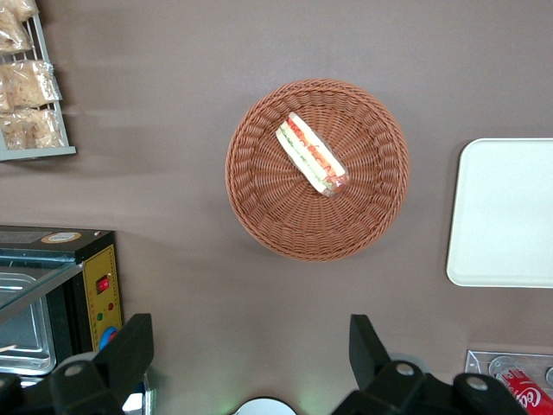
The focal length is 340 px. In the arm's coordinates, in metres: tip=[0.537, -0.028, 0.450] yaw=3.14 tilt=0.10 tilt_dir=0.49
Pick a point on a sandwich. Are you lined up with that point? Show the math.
Sandwich: at (312, 154)
Where the gripper would land: (292, 189)
Offset right in the image ≈ 0.034 m
Offset up in the image ≈ 0.064 m
Image right, in the arm's axes = (cos(yaw), sin(yaw)) = (cos(3.14), sin(3.14)) = (-1.000, 0.002)
Image up, in the arm's axes = (-sin(yaw), cos(yaw)) = (-0.002, -1.000)
Move = offset right · image right + offset up · image up = 0.034 · (-1.000, 0.002) + 0.064 · (-0.002, -1.000) = (-0.034, -0.064) m
Target = tip + move = (0.537, -0.028) + (-0.034, -0.064) = (0.503, -0.092) m
Distance to move = √((-0.034)² + (-0.064)²) = 0.072 m
Lined up (within 0.02 m)? 0.072 ≥ 0.02, so no
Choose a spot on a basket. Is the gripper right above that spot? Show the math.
Basket: at (260, 208)
Where the gripper would land: (292, 189)
Offset right in the image ≈ -0.056 m
Offset up in the image ≈ -0.034 m
Image right, in the arm's axes = (cos(yaw), sin(yaw)) = (cos(3.14), sin(3.14)) = (-1.000, 0.002)
Image up, in the arm's axes = (-sin(yaw), cos(yaw)) = (-0.002, -1.000)
Move = offset right · image right + offset up · image up = -0.056 · (-1.000, 0.002) + (-0.034) · (-0.002, -1.000) = (0.056, 0.034) m
Target = tip + move = (0.537, -0.028) + (0.056, 0.034) = (0.593, 0.006) m
Distance to move = √(0.056² + 0.034²) = 0.066 m
Lined up (within 0.02 m)? 0.066 ≥ 0.02, so no
